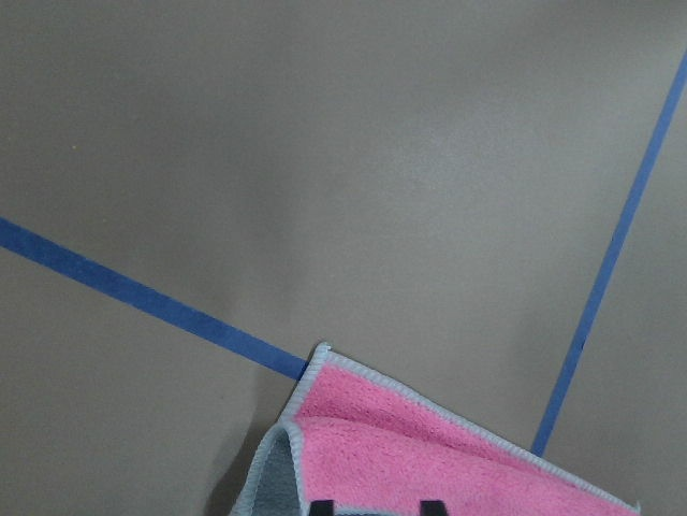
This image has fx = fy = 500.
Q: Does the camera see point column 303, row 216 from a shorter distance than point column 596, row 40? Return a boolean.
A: True
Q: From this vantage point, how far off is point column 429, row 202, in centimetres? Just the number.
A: 26.7
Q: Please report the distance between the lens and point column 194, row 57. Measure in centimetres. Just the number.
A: 22.5
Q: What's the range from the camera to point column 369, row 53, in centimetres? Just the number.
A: 25.4
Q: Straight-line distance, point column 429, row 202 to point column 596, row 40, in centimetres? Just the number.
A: 15.5
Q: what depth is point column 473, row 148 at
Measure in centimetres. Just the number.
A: 27.6
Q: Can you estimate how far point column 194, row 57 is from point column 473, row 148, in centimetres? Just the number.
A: 15.2
